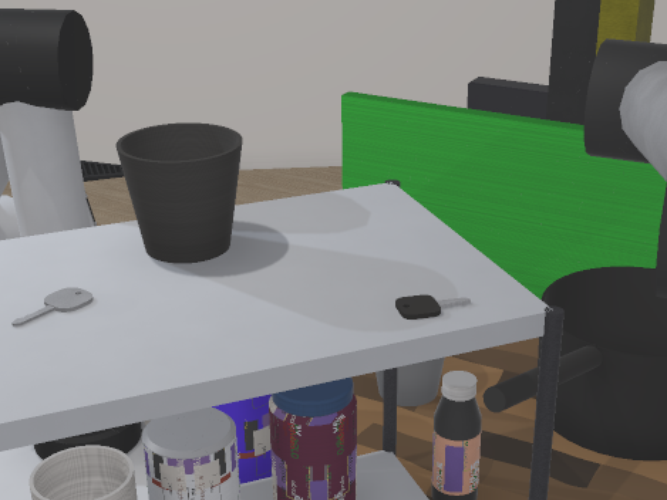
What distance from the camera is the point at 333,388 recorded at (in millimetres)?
894

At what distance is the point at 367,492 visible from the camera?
962mm

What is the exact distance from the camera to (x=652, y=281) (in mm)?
1160

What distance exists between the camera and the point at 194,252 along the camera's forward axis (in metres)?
0.767

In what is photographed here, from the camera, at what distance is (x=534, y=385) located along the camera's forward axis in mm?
910

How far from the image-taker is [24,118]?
2.928 feet

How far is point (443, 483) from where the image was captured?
0.962 metres

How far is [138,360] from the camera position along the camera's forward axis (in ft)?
2.120
